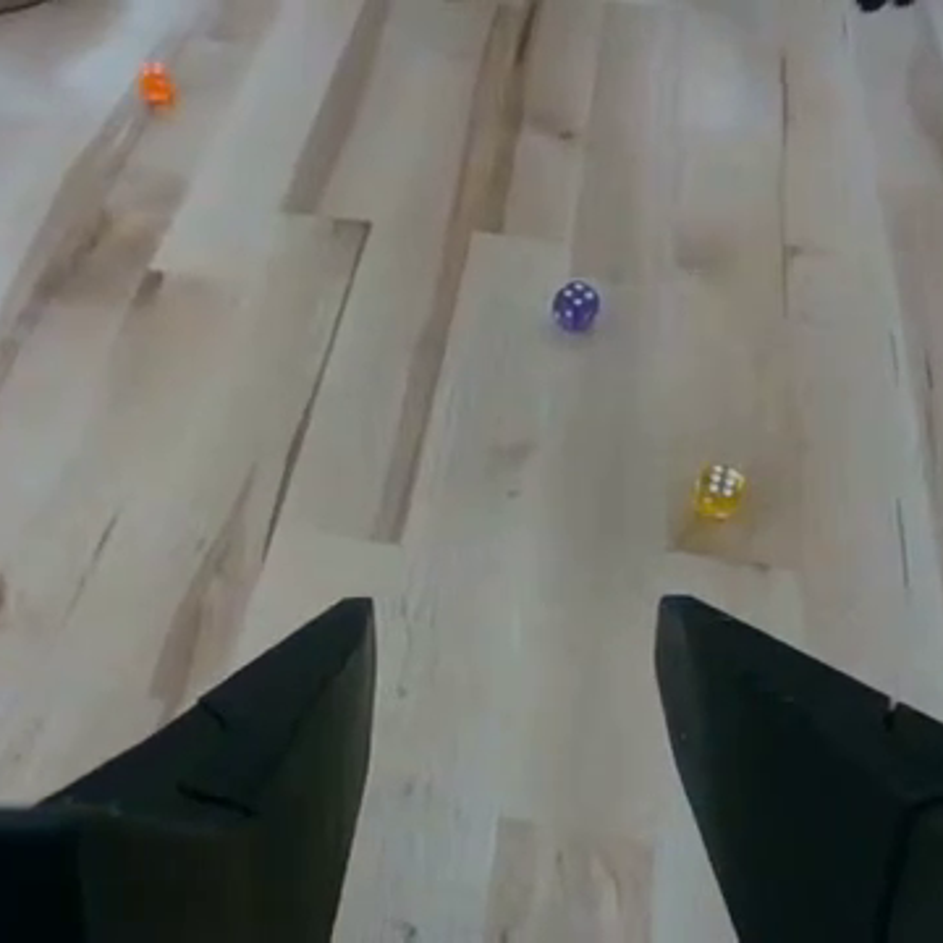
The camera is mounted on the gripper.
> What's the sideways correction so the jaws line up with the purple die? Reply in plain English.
41 millimeters to the right, more or less.
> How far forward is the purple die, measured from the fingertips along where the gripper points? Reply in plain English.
Around 237 millimeters forward.
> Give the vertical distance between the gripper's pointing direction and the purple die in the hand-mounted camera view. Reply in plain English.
Around 8 millimeters up, I think.
